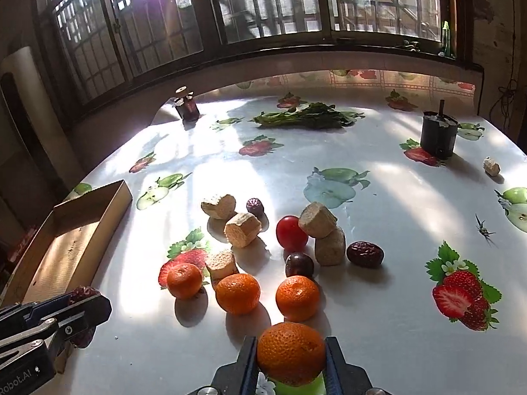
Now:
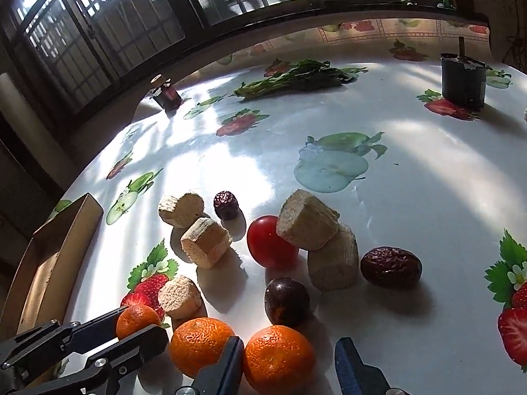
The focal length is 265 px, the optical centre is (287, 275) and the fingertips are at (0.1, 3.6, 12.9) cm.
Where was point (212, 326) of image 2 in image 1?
[249, 278]
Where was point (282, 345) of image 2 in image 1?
[302, 284]
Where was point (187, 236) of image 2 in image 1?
[233, 222]
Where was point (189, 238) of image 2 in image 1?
[235, 223]
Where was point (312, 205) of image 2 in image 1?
[323, 211]
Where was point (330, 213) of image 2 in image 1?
[332, 217]
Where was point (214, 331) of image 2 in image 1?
[253, 279]
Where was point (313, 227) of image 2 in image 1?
[323, 223]
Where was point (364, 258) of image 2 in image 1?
[348, 247]
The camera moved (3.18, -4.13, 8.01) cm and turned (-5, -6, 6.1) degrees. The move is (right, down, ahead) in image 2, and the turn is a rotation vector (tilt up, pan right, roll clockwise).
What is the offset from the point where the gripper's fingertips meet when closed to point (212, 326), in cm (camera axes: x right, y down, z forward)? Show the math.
Same point in image 1: (249, 278)
Lens distortion: small
With the camera's turn undone = (249, 278) rotated by (5, 6, -6.1) degrees = (276, 257)
Disparity in y = 257 - 326 = -69 px
Pixels from centre = 257 - 275 = -18 px
Depth = (focal length * move down - pixels from centre * move ahead) / disparity = (265 * (-4.13) - (-18) * 8.01) / (-69) = (-1094.45 - (-144.18)) / (-69) = -950.27 / (-69) = 13.8 cm
Right of the camera ≈ -4.1 cm
Down from the camera ≈ 2.8 cm
Offset = (right, down, depth) - fingertips = (-4.1, 2.8, 13.8) - (0.1, 3.6, 12.9) = (-4.2, -0.8, 0.9) cm
Would the fingertips close on that exact spot? maybe
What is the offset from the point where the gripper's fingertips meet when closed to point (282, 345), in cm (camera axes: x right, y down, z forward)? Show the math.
Same point in image 1: (302, 284)
Lens distortion: small
With the camera's turn undone = (302, 284) rotated by (5, 6, -6.1) degrees = (330, 258)
Disparity in y = 258 - 345 = -87 px
Pixels from centre = 258 - 275 = -17 px
Depth = (focal length * move down - pixels from centre * move ahead) / disparity = (265 * (-4.13) - (-17) * 8.01) / (-87) = (-1094.45 - (-136.17)) / (-87) = -958.28 / (-87) = 11.0 cm
Right of the camera = (x - centre x) * depth / focal length = (282 - 287) * 11.0 / 265 = -0.2 cm
Down from the camera = (y - centre y) * depth / focal length = (345 - 275) * 11.0 / 265 = 2.9 cm
Offset = (right, down, depth) - fingertips = (-0.2, 2.9, 11.0) - (0.1, 3.6, 12.9) = (-0.3, -0.7, -1.9) cm
Would the fingertips close on that exact spot? maybe
